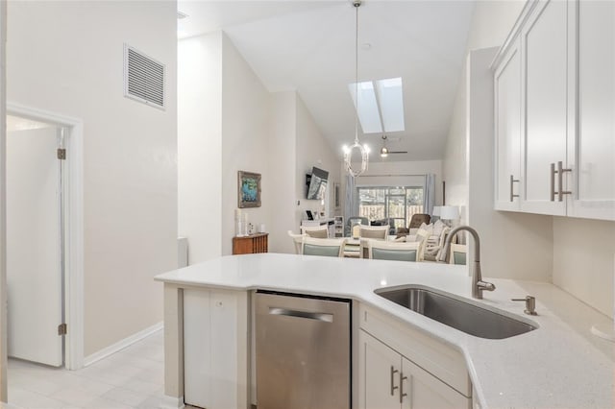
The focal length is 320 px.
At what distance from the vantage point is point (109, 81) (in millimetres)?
2936

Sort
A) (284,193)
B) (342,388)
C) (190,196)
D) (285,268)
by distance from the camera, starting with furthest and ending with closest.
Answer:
(284,193) > (190,196) > (285,268) > (342,388)

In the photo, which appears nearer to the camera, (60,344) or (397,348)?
(397,348)

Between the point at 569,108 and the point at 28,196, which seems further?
the point at 28,196

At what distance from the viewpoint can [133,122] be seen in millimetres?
3178

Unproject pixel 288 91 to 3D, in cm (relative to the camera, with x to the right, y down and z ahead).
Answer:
(-39, -237, 681)

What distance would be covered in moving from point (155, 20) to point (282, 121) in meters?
3.55

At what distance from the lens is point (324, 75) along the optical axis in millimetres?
6328

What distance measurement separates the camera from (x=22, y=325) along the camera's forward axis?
107 inches

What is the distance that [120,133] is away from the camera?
9.98 ft

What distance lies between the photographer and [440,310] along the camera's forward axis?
1.79 metres

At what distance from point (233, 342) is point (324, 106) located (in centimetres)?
632

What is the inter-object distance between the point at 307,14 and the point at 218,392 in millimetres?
4891

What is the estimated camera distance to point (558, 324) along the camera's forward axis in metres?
1.26

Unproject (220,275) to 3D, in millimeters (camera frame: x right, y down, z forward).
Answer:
(-559, 454, 2088)

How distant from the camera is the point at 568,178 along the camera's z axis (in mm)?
1053

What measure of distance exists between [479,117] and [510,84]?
0.35m

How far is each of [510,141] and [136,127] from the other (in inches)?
125

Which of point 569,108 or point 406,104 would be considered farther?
point 406,104

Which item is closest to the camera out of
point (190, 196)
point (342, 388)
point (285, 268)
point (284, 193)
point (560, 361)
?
point (560, 361)

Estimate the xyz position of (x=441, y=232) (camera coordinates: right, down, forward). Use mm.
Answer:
(2360, 499, 5715)

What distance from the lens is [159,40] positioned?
3521 millimetres

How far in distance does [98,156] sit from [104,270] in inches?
39.2
